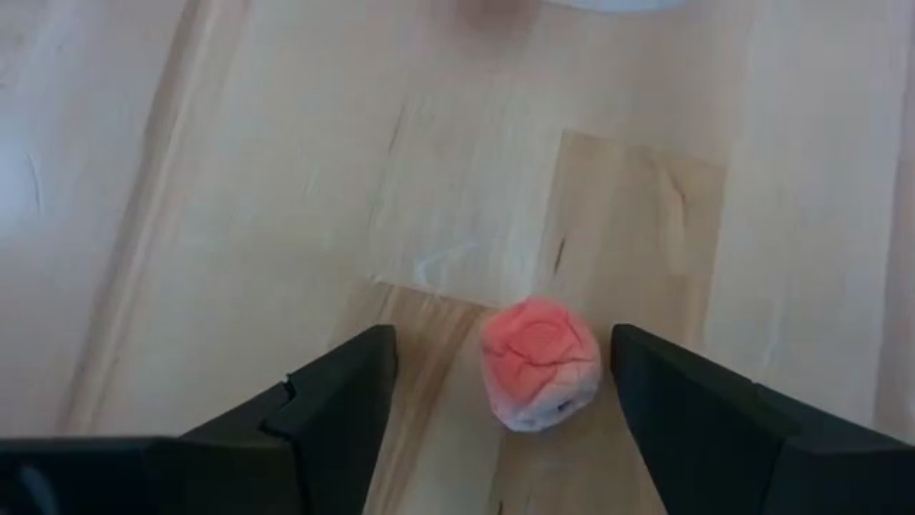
- gripper lateral delta to the pink berry near (542, 364) (m; count right as positive): +0.006
